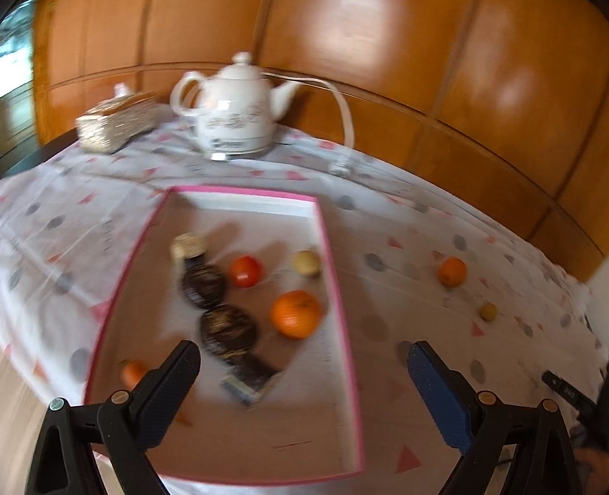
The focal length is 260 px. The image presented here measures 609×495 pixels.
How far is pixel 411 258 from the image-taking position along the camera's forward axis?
0.330m

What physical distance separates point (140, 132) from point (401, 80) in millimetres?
553

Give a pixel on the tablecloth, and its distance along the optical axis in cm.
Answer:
[394,244], 34.2 cm

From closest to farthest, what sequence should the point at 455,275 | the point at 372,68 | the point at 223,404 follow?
the point at 223,404
the point at 455,275
the point at 372,68

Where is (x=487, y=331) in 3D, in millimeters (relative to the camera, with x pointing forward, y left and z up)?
(266, -244, -106)

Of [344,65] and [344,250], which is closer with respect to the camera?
[344,250]

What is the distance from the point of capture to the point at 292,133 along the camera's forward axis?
1.655ft

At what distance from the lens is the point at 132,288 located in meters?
0.193

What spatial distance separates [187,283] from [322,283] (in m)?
0.123

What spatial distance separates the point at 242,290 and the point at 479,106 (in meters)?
0.531

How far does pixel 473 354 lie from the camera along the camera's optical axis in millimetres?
232

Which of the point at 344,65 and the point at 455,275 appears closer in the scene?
the point at 455,275

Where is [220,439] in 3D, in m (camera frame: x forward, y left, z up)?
(0.131, 0.057, -0.128)

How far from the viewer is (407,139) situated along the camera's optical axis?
46.6cm

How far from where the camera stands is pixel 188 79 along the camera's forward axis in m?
0.357

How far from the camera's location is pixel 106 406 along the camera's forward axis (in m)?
0.051

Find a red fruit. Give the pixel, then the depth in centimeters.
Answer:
(245,271), 22.0 centimeters

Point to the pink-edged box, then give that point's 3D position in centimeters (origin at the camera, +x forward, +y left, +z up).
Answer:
(292, 422), at (15.1, 0.9, -12.3)

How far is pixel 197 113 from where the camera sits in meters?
0.385

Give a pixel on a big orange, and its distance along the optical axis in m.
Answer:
(295,313), 0.186 m

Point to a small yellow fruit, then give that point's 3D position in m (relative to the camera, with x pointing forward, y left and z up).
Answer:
[487,311], at (0.274, -0.246, -0.080)

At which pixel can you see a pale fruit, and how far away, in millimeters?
(307,263), 248 millimeters

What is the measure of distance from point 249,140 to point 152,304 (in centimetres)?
32.2
